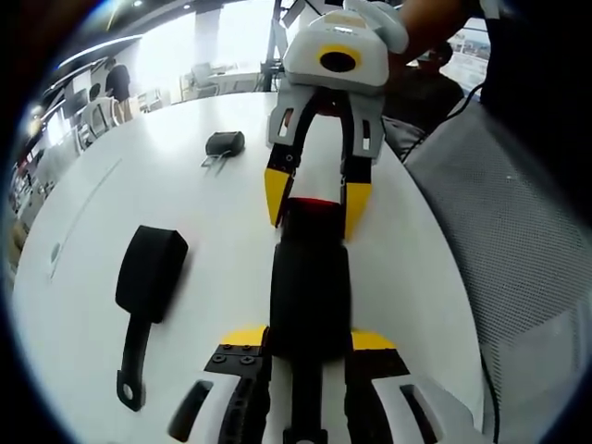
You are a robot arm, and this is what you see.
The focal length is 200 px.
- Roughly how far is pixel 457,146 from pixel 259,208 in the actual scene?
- About 27.3 centimetres apart.
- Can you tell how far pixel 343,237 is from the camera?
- I'd say 16.5 centimetres.
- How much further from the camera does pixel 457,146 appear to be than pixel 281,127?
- Close to 4.3 centimetres.
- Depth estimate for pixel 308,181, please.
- Pixel 308,181 sits about 21.6 centimetres away.
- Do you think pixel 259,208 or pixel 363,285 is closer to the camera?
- That's pixel 363,285.
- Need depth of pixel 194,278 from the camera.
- Pixel 194,278 sits about 13.4 centimetres away.
